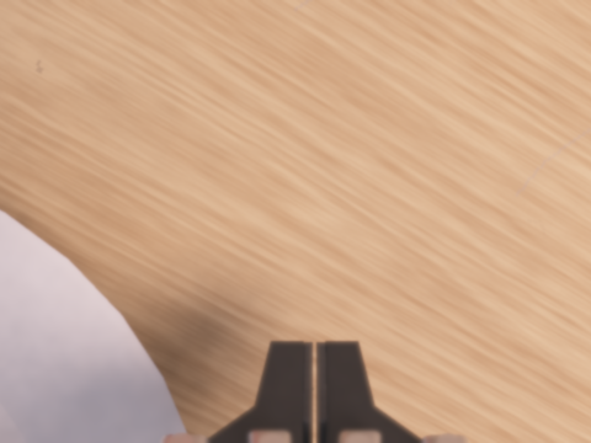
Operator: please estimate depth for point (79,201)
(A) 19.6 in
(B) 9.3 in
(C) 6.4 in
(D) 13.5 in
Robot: (C) 6.4 in
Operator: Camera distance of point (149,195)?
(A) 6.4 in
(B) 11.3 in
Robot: (A) 6.4 in
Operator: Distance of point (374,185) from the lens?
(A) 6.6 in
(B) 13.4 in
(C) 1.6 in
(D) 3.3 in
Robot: (A) 6.6 in
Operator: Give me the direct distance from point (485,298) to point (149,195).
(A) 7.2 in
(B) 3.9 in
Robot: (B) 3.9 in
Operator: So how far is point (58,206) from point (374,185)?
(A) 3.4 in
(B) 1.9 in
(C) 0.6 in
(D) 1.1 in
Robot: (A) 3.4 in
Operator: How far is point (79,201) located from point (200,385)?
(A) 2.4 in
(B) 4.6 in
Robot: (A) 2.4 in
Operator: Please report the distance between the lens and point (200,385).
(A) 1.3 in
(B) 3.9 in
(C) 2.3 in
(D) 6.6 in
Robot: (D) 6.6 in
